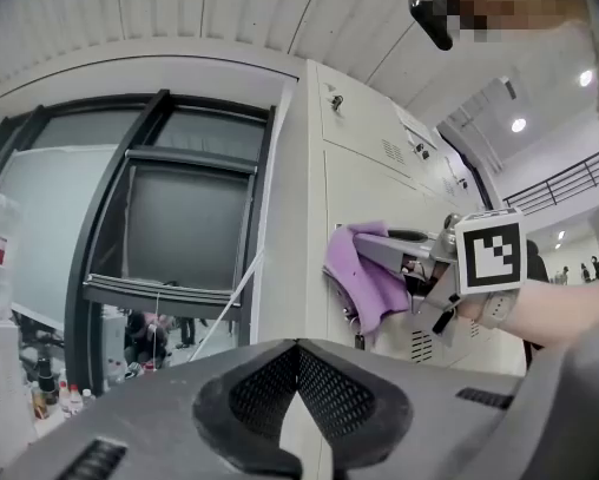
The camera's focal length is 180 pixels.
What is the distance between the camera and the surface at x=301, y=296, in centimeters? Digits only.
23.5
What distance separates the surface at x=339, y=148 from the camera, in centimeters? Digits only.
33.3
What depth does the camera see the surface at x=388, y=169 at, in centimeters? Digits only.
37.7
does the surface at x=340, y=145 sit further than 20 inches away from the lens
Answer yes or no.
no
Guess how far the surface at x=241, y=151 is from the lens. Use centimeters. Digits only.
126.8
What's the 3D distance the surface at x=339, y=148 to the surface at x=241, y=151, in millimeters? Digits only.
1186
